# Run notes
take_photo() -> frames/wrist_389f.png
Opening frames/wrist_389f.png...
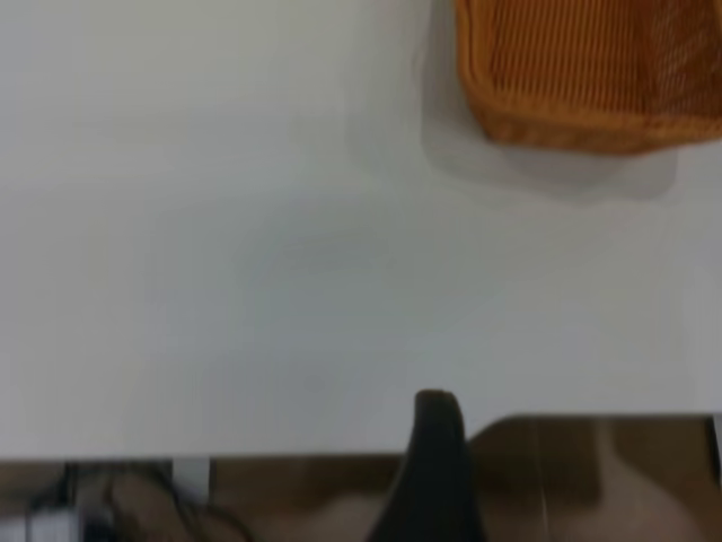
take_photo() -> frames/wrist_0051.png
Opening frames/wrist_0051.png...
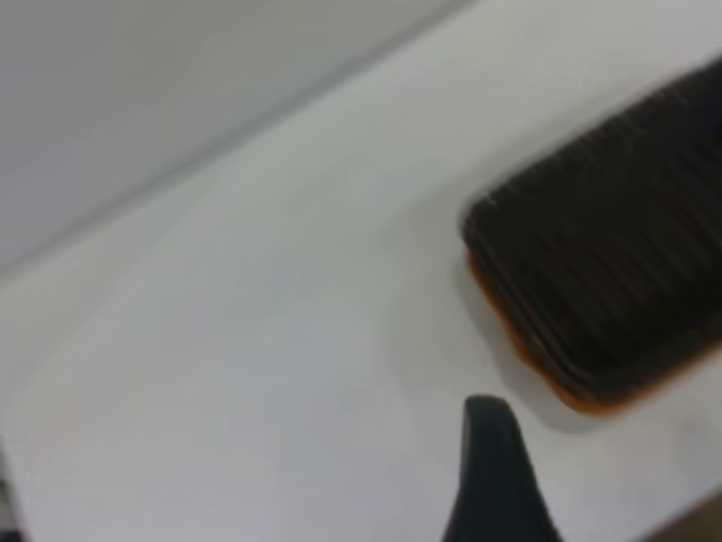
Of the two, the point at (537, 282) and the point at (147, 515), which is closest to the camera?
Going with the point at (537, 282).
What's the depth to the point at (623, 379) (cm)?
It's roughly 52.9 centimeters from the lens.
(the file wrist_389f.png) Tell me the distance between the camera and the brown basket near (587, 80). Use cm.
Roughly 56.3 centimeters from the viewpoint.
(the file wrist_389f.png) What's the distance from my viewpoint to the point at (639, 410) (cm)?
It's 48.2 centimeters away.
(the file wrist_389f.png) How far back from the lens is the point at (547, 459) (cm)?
Somewhere near 104.3 centimeters.
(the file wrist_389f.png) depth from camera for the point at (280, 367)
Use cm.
The camera is 46.7 centimeters from the point at (280, 367).
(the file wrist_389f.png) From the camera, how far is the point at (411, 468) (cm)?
I'd estimate 9.8 centimeters.
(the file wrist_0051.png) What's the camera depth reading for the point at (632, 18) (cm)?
Close to 76.5 centimeters.
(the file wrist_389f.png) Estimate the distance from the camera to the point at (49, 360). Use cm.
It's about 45.4 centimeters away.
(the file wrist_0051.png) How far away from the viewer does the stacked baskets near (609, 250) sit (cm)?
The stacked baskets near (609, 250) sit about 56.3 centimeters away.
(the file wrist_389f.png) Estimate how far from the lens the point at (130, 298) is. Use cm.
Estimated at 47.3 centimeters.
